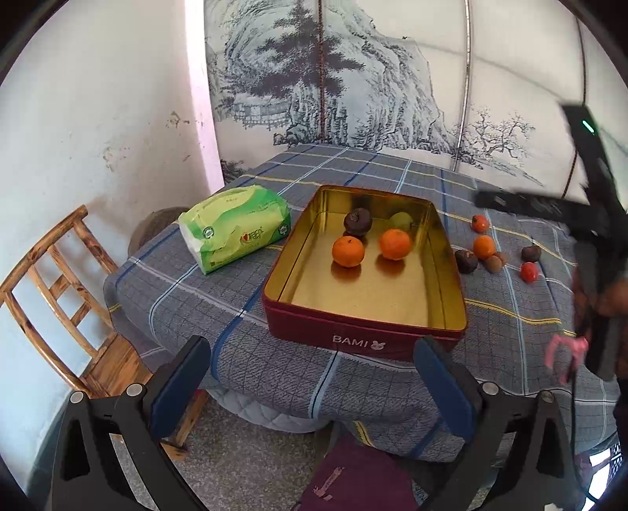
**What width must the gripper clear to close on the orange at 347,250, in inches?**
The orange at 347,250: about 1.5 in.

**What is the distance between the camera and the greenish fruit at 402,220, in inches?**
Estimated at 12.2 in.

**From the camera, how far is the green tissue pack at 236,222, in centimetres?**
That's 27.6 cm.

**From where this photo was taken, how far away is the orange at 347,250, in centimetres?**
Approximately 26.8 cm.

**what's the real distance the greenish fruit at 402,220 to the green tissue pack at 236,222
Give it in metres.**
I get 0.217 m.

